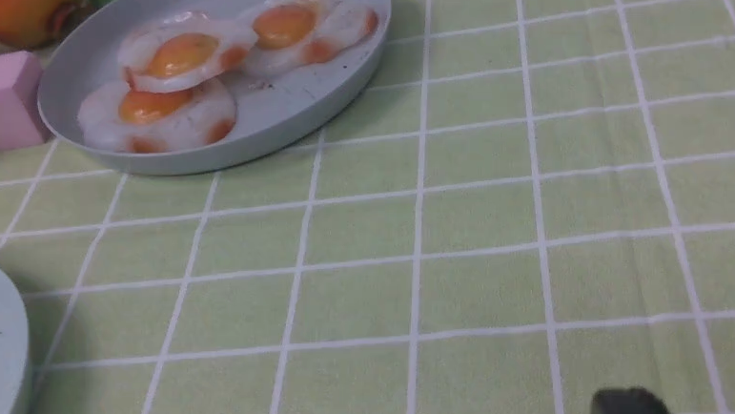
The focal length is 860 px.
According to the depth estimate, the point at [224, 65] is 43 centimetres from the camera.
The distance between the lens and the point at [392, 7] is 48 centimetres.
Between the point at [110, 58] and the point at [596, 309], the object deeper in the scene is the point at [110, 58].
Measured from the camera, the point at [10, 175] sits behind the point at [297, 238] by 8 centimetres.
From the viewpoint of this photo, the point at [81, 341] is 34 centimetres away.
